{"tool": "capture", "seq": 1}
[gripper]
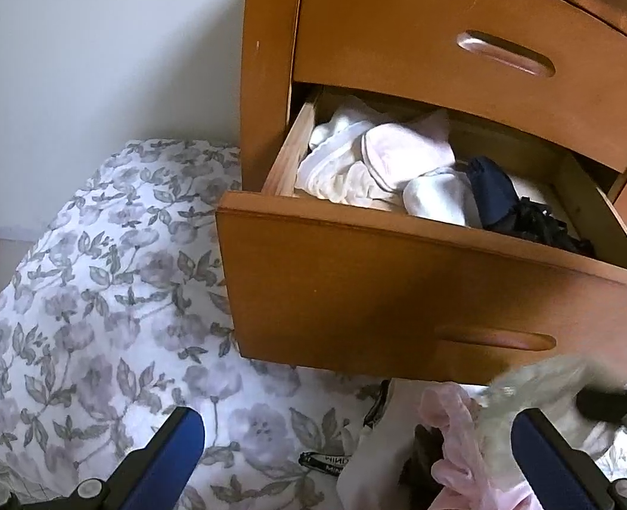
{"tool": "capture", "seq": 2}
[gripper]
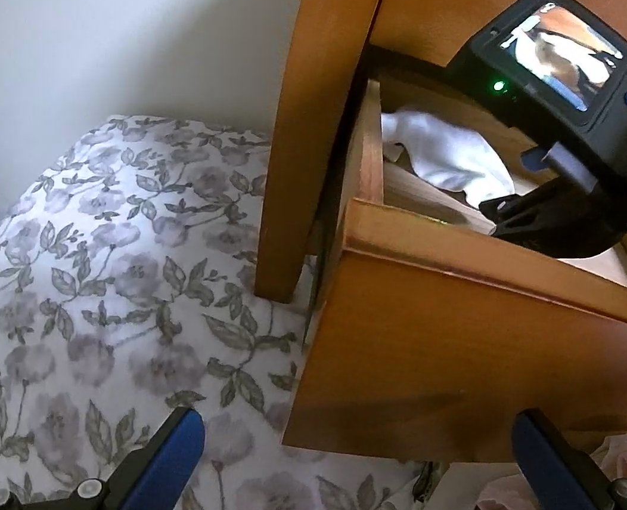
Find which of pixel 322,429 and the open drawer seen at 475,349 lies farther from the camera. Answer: Pixel 322,429.
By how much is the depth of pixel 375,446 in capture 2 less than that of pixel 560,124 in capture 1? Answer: 4.9 in.
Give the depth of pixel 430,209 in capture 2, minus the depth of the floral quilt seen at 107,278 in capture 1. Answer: -8.1 in.
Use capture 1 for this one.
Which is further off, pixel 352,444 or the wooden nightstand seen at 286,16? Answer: Pixel 352,444.
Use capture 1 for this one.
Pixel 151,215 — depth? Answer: Approx. 22.4 in.
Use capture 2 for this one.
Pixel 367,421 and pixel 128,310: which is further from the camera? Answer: Pixel 128,310.
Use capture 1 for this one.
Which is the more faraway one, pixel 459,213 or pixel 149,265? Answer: Pixel 149,265.
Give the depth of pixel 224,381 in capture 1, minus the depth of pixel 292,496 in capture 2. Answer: 5.1 in.
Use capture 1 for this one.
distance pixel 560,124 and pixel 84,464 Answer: Approx. 23.9 in.
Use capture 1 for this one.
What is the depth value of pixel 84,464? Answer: Approx. 11.5 in.
